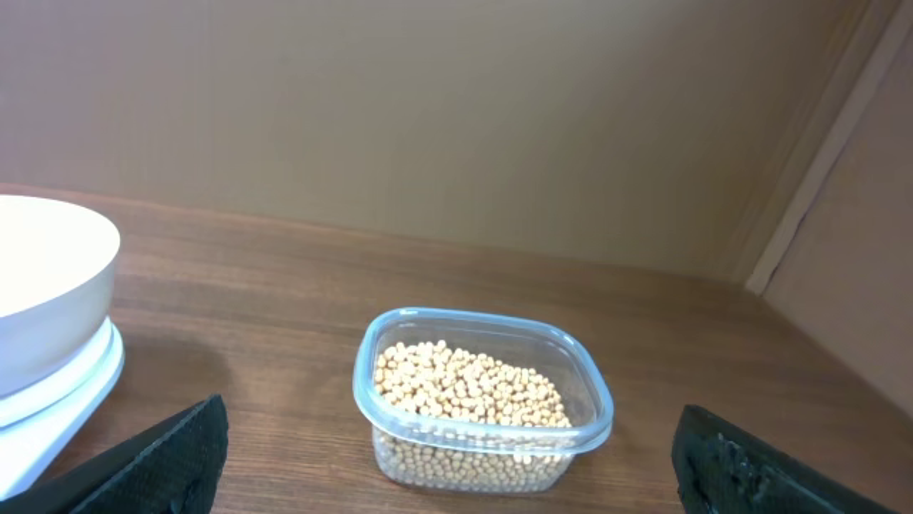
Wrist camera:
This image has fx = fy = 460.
**Question:** Tell me the along-axis distance from the gripper's tips to the white bowl at 59,237.
(A) 23 cm (B) 33 cm (C) 47 cm
**Answer:** (A)

**Question:** Operator check: the white bowl at 59,237 left or right of TCP?
(A) right (B) left
**Answer:** (B)

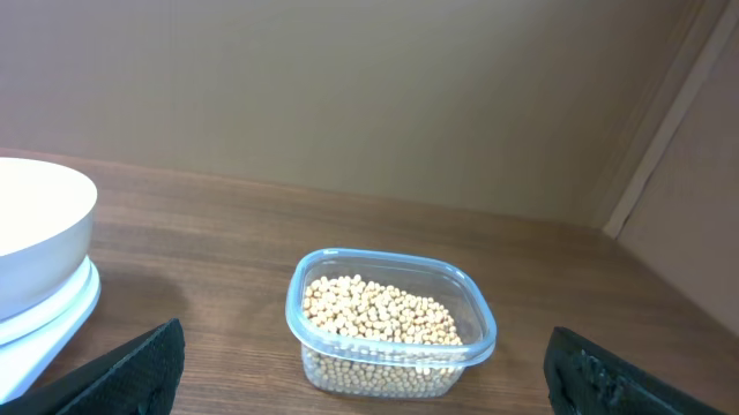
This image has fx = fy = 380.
**Question:** Tell me the along-axis distance from the gripper's tips to the white bowl at 47,191.
(A) 23 cm (B) 37 cm
**Answer:** (A)

**Question:** Operator check: the white bowl at 47,191 left or right of TCP?
(A) left (B) right
**Answer:** (A)

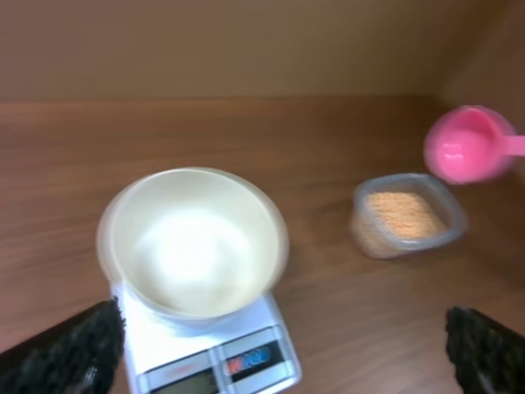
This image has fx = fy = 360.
**Question:** Tell me the along-axis distance from the gripper's tips to the white bowl at 194,233.
(A) 51 cm (B) 95 cm (C) 27 cm
**Answer:** (C)

**Question:** Operator check: the white bowl at 194,233 left or right of TCP?
(A) right (B) left
**Answer:** (B)

